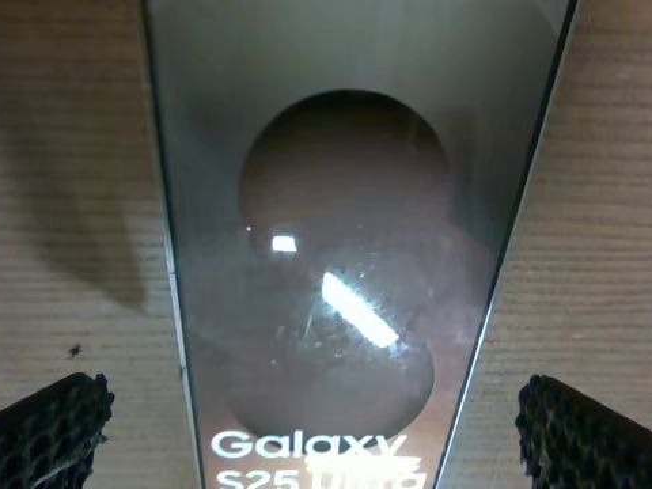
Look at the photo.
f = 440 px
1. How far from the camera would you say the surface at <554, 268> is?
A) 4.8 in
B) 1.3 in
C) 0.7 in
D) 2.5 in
A
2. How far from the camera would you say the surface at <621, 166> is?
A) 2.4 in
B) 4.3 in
B
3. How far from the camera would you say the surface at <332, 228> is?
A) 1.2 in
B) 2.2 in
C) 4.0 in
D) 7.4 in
C
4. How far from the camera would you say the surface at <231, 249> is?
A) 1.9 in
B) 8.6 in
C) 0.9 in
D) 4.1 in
D
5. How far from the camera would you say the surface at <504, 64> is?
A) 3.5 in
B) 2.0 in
A
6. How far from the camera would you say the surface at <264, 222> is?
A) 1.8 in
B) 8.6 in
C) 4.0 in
C
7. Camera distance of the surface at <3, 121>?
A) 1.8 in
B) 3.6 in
B
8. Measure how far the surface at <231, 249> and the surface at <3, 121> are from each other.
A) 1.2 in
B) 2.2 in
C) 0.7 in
B
